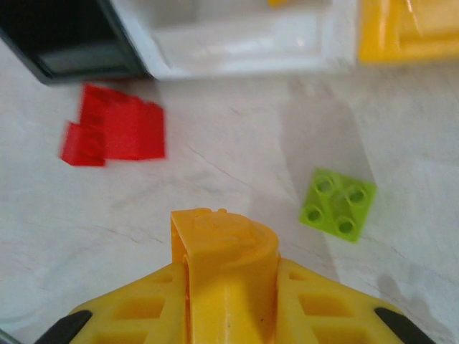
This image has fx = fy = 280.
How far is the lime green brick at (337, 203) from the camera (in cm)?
13.4
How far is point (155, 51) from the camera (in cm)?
16.4
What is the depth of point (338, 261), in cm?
16.2
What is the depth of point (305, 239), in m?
0.170
